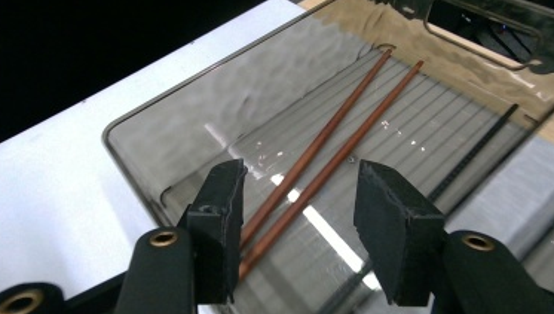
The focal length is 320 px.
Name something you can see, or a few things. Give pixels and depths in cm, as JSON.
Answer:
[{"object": "black chopstick", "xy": [474, 151], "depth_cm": 23.4}]

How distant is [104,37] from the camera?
0.332m

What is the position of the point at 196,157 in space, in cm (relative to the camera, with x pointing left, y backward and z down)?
(6.0, -24.1, 0.0)

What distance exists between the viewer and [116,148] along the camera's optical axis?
0.587 ft

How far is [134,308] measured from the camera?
0.160ft

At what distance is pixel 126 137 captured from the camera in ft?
0.620

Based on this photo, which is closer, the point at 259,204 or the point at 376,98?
the point at 259,204

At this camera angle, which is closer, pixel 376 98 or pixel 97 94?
pixel 376 98

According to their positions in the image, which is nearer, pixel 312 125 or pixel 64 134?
pixel 312 125

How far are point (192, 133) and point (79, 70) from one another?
193 millimetres

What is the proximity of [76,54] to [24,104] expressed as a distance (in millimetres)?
72

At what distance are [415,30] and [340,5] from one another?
0.079 metres

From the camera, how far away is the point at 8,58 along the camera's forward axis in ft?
0.969

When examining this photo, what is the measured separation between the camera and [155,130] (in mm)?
202

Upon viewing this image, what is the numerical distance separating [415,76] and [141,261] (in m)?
0.281

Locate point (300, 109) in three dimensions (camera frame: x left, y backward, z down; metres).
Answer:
(-0.020, -0.273, -0.040)

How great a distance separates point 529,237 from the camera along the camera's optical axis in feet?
0.644

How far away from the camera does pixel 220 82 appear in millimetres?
215
